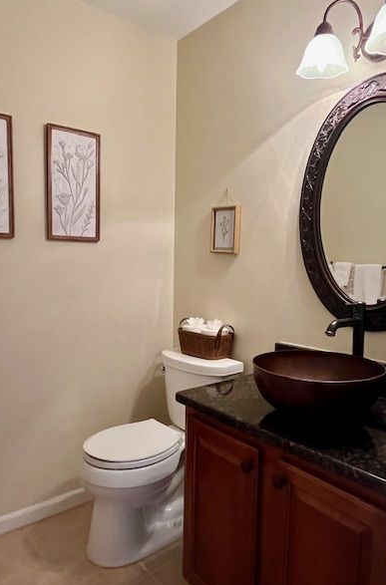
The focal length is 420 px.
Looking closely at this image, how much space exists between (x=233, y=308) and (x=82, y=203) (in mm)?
936

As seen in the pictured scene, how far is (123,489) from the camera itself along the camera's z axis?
1.69m

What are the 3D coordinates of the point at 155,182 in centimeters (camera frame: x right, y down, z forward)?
(-22, -63, 240)

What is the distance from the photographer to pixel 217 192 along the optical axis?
2188 mm

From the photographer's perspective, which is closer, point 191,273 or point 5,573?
point 5,573

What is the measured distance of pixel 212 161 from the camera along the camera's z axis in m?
2.21

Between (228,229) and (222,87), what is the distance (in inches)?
28.5

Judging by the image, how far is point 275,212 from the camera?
188 cm

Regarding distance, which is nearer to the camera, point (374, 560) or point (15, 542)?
point (374, 560)

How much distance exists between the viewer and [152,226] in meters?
2.40

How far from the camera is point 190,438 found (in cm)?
147

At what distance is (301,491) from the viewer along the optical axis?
3.60ft

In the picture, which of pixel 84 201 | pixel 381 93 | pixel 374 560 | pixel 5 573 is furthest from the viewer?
pixel 84 201

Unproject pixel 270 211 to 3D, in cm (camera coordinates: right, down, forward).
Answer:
(36, -37, 191)

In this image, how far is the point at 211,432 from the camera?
4.50 ft

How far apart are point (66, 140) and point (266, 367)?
4.73 feet

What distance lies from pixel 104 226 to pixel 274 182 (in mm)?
913

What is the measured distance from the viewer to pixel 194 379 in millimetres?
2023

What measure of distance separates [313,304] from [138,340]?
1.08m

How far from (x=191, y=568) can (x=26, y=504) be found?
0.99 meters

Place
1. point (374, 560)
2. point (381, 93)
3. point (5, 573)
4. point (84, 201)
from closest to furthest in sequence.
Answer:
point (374, 560) → point (381, 93) → point (5, 573) → point (84, 201)

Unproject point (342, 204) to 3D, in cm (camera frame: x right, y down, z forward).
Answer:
(58, -34, 162)

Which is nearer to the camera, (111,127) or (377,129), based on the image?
(377,129)
